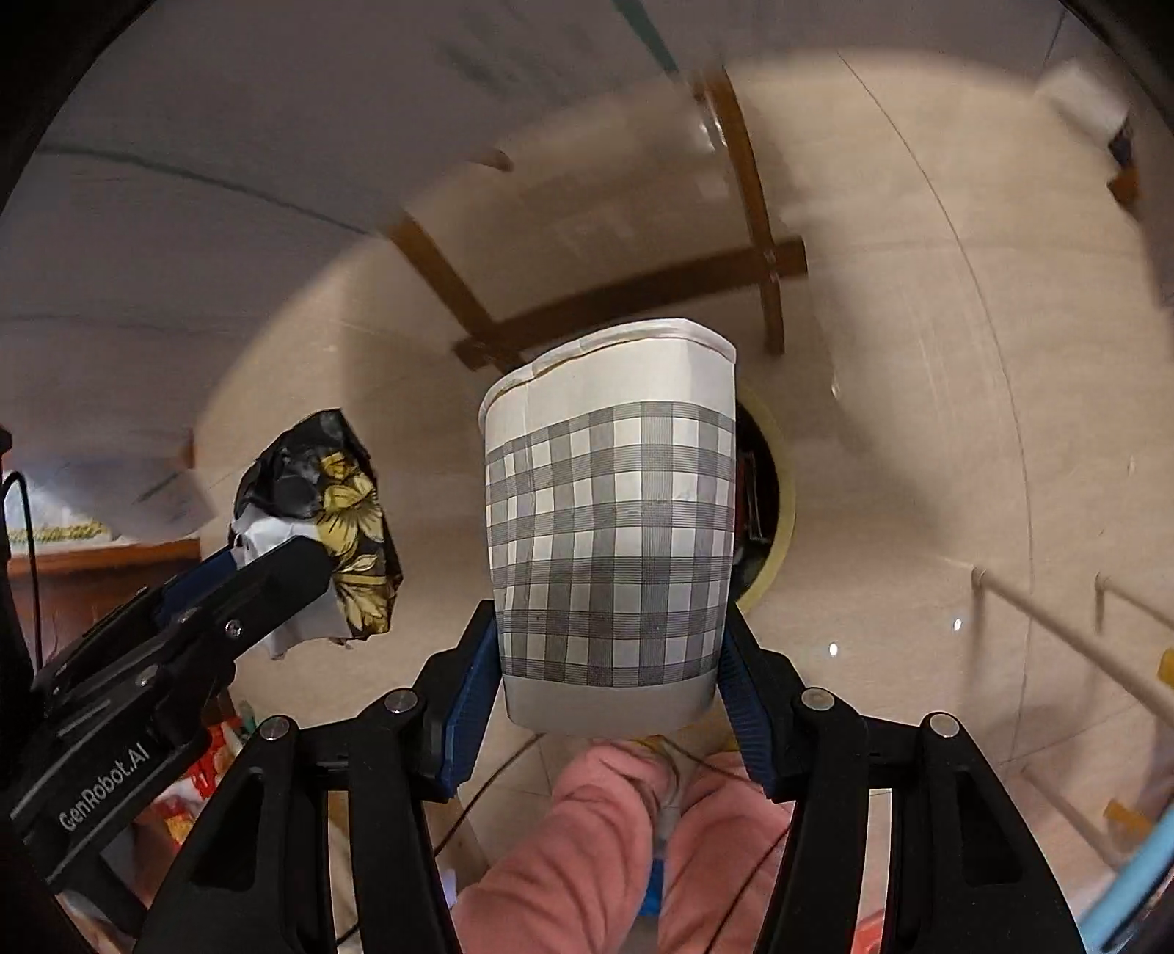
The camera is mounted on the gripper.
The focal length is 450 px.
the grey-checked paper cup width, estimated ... 6.0 centimetres.
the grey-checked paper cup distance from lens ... 8.9 centimetres.
